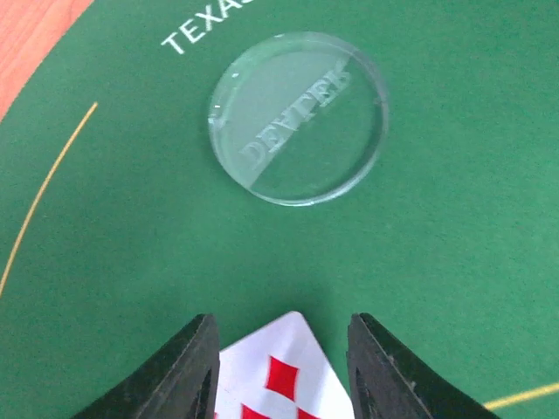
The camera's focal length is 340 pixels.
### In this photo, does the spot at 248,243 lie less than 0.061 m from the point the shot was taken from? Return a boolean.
false

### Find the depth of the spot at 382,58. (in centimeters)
12.1 cm

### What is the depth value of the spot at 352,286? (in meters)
0.111 m

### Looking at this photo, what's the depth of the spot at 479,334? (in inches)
4.0 in

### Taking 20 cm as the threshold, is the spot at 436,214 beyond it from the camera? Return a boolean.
false

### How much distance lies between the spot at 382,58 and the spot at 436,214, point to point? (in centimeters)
5.8 cm

